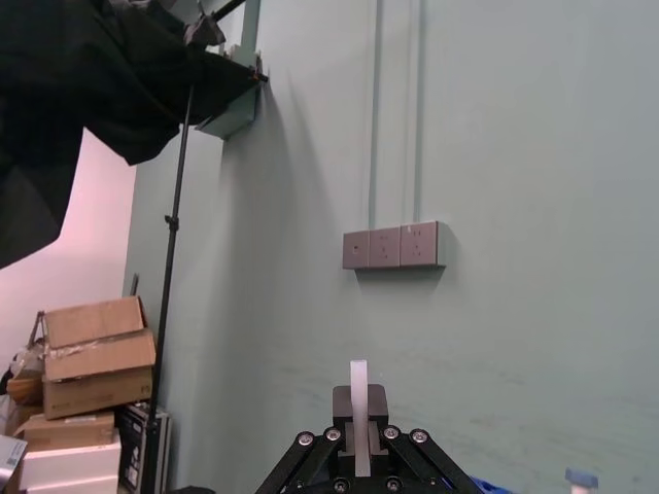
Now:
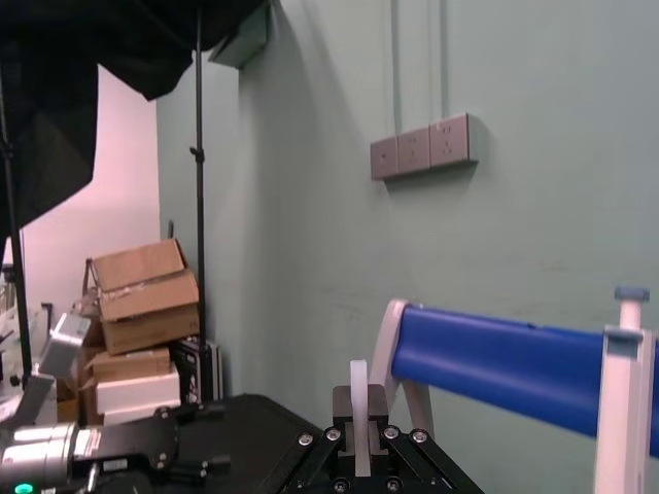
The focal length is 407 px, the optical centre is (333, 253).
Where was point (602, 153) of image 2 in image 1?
[558, 278]
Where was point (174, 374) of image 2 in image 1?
[116, 444]
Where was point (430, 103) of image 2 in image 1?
[403, 204]
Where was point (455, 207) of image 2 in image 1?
[421, 307]
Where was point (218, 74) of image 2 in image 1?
[203, 142]
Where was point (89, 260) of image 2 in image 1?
[40, 313]
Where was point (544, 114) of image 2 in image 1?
[506, 233]
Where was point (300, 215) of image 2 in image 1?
[269, 290]
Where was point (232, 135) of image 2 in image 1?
[209, 200]
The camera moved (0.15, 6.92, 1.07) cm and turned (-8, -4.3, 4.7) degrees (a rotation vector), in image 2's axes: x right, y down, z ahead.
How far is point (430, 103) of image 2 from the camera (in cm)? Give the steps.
Same point in image 1: (403, 204)
Lens distortion: small
Corrected for the turn = (403, 204) rotated by (8, 4.3, -4.7) degrees = (431, 137)
Parallax in y = 137 - 103 = 34 px
Pixels from centre = 137 - 253 = -116 px
Depth = (focal length × move down - pixels from centre × move ahead) / parallax = (407 × 6.92 - (-116) × 1.07) / 34 = (2816.44 - (-124.12)) / 34 = 2940.56 / 34 = 86.5 cm
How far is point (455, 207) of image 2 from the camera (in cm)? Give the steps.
Same point in image 1: (421, 307)
Lens distortion: small
Corrected for the turn = (421, 307) rotated by (8, 4.3, -4.7) degrees = (455, 242)
Parallax in y = 242 - 207 = 35 px
Pixels from centre = 242 - 253 = -11 px
Depth = (focal length × move down - pixels from centre × move ahead) / parallax = (407 × 6.92 - (-11) × 1.07) / 35 = (2816.44 - (-11.77)) / 35 = 2828.21 / 35 = 80.8 cm
